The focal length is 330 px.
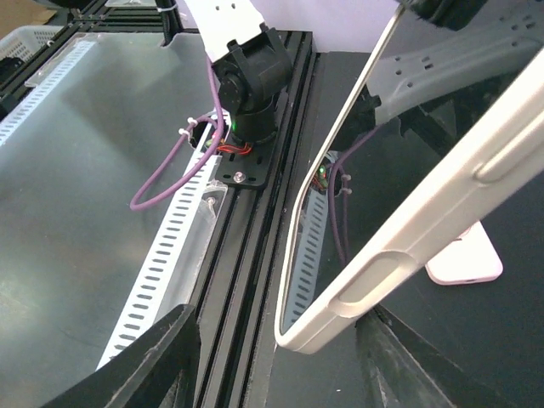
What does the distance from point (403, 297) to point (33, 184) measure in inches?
20.61

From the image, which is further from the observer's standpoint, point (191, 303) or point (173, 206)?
point (173, 206)

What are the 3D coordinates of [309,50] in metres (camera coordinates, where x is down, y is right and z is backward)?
(-0.300, 0.080, -0.643)

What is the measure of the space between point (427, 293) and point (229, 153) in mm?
304

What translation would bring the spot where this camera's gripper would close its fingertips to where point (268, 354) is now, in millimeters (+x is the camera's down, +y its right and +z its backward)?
(112, -3, -228)

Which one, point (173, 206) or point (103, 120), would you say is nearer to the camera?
point (173, 206)

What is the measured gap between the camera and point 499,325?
32.0 centimetres

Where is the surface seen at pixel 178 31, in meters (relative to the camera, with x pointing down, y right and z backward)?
(-0.372, -0.194, -0.705)

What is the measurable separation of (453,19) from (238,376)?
1.072 feet

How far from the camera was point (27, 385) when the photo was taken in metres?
0.323

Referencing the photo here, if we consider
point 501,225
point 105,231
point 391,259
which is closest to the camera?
point 391,259

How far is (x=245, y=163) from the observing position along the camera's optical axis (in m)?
0.459

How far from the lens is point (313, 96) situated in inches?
21.84

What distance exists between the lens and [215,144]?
0.399 metres

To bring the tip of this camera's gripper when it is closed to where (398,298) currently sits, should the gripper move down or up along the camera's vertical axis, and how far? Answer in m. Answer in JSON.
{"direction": "down", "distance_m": 0.064}

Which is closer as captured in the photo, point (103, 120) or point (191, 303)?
point (191, 303)

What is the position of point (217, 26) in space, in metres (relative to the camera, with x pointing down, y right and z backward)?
(-0.191, -0.055, -0.353)

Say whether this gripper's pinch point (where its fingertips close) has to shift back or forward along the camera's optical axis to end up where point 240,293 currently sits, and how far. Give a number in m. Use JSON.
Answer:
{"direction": "forward", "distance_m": 0.265}

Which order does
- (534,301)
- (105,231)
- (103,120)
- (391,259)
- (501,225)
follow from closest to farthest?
(391,259), (534,301), (501,225), (105,231), (103,120)

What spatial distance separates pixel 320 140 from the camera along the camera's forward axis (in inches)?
19.17

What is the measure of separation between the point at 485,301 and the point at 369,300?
0.336 m

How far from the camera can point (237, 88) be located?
37.2 cm

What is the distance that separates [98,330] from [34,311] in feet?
0.278

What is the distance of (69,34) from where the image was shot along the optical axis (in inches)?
29.88

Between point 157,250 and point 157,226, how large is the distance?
0.115 feet

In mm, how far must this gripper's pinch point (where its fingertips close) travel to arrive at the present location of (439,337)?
291

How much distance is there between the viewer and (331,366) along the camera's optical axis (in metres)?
0.311
